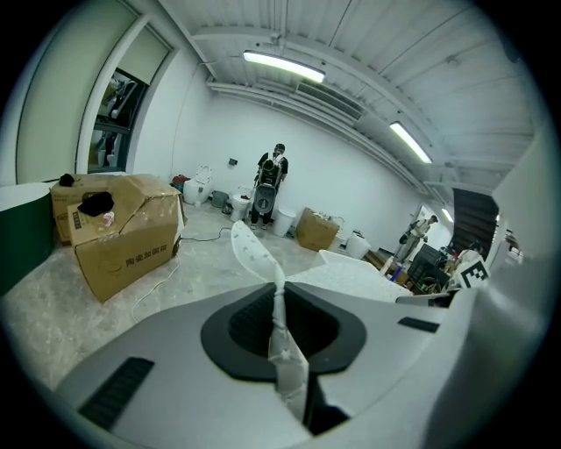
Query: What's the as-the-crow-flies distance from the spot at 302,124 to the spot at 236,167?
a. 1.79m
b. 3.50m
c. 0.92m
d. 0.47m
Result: a. 1.79m
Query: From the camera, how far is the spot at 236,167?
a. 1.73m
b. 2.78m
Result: b. 2.78m
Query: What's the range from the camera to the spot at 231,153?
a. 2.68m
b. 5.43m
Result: a. 2.68m
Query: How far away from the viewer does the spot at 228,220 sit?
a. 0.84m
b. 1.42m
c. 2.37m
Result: c. 2.37m
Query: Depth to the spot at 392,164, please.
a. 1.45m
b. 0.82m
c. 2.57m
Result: c. 2.57m
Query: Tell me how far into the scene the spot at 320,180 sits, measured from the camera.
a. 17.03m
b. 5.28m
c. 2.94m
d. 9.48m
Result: c. 2.94m
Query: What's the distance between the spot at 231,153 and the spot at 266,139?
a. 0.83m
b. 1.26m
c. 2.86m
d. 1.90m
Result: a. 0.83m
